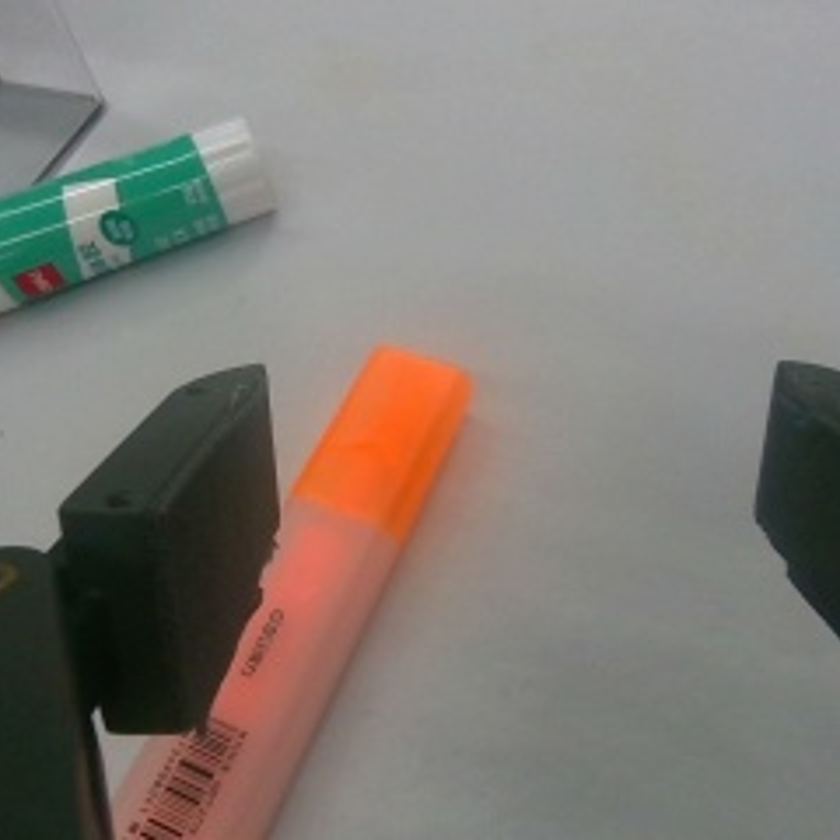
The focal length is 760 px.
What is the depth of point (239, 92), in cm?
24.3
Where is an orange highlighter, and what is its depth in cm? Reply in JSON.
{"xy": [372, 460], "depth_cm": 15.0}
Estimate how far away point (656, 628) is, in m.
0.146
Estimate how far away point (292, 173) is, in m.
0.221
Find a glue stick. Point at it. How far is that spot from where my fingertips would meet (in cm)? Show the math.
Where the fingertips would meet: at (524, 464), depth ≈ 11.2 cm
Glue stick: at (68, 225), depth ≈ 18.3 cm
Ahead = object depth − fingertip depth = 18.3 − 11.2 = 7.1 cm
Right of the fingertips ≈ -10.5 cm
Down from the fingertips ≈ -5.3 cm
Distance = √(ahead² + right² + down²) = √(7.1² + (-10.5)² + (-5.3)²) = 13.7 cm
